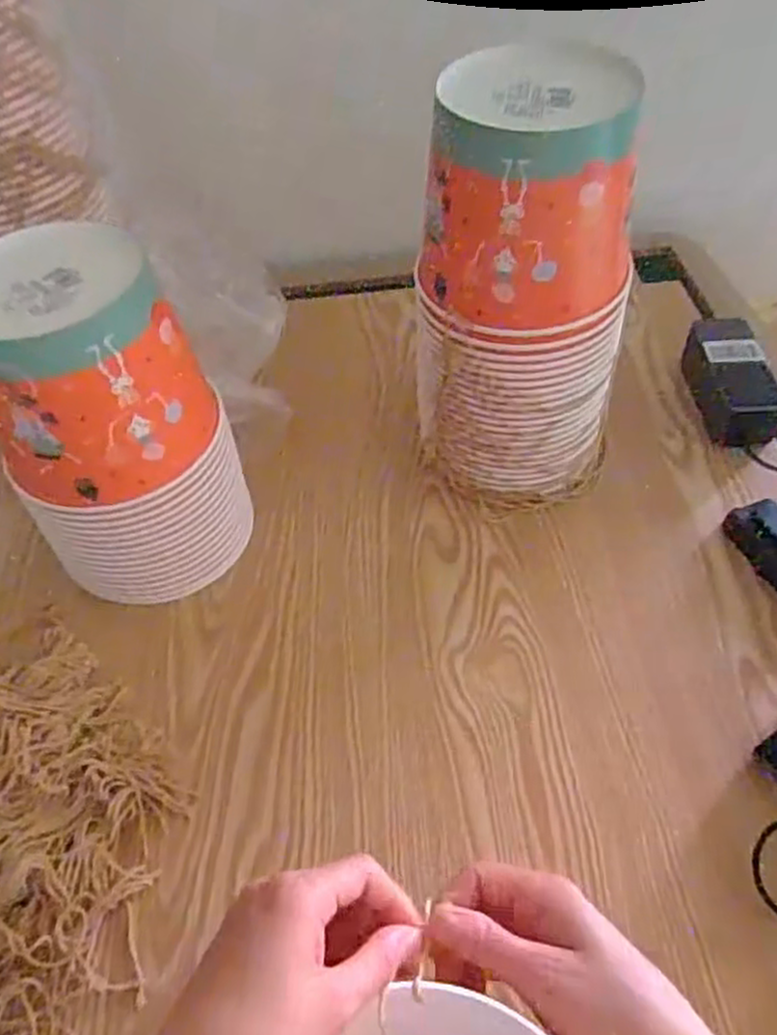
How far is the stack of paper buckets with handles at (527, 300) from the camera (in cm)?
57.3
